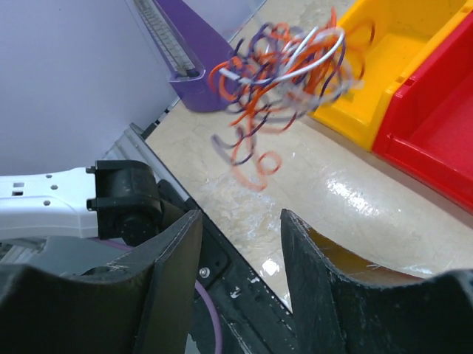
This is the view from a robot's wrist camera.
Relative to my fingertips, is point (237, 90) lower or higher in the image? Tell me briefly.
In the image, point (237, 90) appears higher than the fingertips.
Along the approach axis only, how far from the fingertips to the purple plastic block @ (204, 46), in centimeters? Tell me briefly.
35.8 cm.
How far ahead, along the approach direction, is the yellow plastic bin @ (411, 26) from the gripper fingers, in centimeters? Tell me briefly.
I'd say 29.7 cm.
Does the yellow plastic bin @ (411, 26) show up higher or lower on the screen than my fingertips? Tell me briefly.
The yellow plastic bin @ (411, 26) is higher in the image.
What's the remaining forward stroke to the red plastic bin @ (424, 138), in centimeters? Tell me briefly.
15.5 cm forward.
